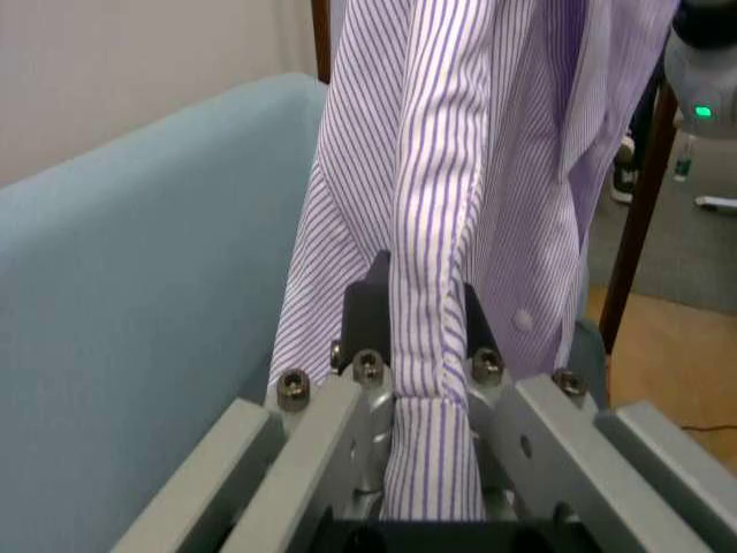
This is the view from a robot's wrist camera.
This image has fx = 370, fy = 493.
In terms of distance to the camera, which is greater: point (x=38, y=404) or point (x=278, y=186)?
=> point (x=278, y=186)
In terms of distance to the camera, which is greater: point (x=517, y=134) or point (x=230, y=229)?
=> point (x=230, y=229)
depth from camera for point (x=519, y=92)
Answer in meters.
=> 0.169 m, roughly.
